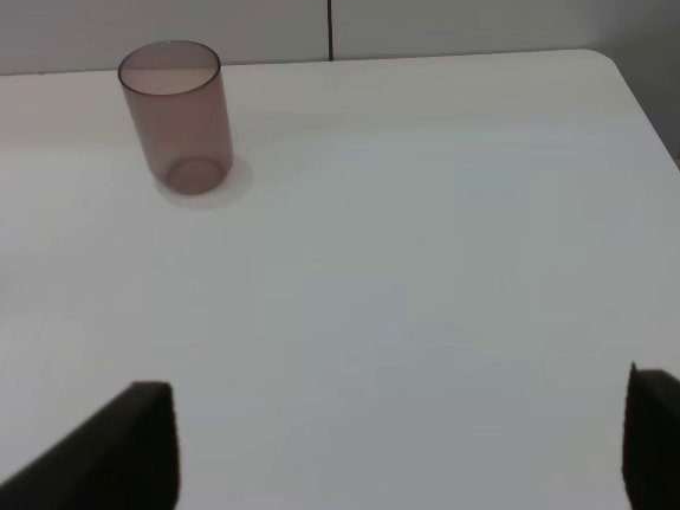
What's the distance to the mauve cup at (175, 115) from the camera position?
About 20 inches.
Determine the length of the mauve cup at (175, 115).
About 5 inches.
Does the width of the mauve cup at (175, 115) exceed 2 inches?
Yes.
